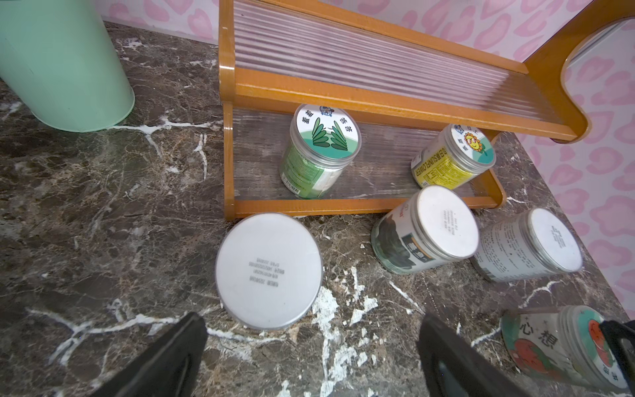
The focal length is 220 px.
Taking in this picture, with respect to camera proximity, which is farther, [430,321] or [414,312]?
[414,312]

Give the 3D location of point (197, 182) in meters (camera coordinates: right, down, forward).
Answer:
(-0.145, -0.018, 0.286)

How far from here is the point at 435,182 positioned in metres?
0.36

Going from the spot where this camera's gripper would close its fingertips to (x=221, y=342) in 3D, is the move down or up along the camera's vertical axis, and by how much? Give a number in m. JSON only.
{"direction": "down", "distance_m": 0.086}

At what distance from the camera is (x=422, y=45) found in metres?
0.29

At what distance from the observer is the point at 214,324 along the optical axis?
0.750 feet

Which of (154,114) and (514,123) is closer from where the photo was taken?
(514,123)

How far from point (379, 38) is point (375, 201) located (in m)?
0.20

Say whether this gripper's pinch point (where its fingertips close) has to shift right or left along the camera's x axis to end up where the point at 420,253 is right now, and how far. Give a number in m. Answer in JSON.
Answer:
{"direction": "right", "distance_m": 0.127}

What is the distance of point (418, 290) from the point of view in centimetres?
31.5

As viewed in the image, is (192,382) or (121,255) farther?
(121,255)

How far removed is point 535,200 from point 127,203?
76.1 cm

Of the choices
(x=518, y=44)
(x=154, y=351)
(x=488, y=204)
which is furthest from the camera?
(x=518, y=44)

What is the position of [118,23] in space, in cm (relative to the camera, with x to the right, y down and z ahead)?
(-30.9, -26.3, 35.7)

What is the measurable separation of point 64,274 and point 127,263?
0.05 m

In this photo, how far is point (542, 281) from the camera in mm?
401

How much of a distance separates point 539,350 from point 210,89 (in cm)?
58.3

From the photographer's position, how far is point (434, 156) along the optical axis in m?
0.35

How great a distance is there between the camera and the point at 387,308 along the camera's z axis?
11.44 inches

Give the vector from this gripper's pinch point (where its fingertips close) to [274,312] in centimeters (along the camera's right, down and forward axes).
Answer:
(-2.6, 2.8, 6.6)

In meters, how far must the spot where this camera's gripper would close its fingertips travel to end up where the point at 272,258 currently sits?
0.09

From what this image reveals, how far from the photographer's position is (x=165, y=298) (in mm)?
226

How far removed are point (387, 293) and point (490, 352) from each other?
6.72 inches

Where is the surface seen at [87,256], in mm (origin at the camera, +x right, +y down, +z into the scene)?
(-222, 55, 221)

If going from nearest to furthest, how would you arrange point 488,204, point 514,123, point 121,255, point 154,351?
point 154,351 → point 121,255 → point 514,123 → point 488,204

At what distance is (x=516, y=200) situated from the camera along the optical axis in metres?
0.48

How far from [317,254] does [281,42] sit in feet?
0.59
